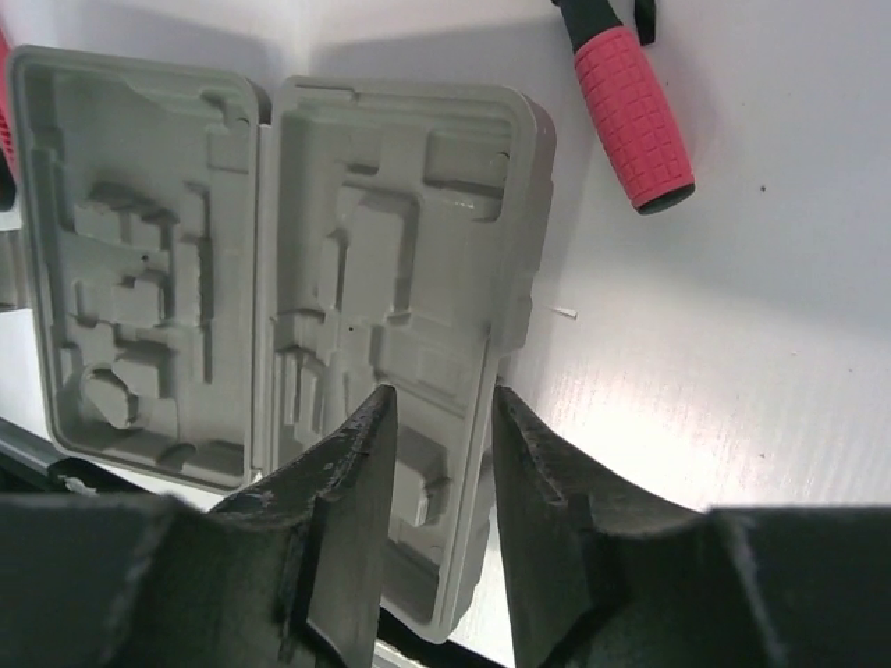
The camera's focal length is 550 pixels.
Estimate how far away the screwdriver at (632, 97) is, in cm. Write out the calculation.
True size ≈ 2.2 cm
Edges: (589, 111), (662, 88)
Apparent size = sqrt((662 - 589)^2 + (111 - 88)^2) = 77 px
Depth = focal length * true size / apparent size = 550 * 2.2 / 77 = 15.7 cm
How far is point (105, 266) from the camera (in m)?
0.271
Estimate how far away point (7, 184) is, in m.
0.328
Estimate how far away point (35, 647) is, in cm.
2.9
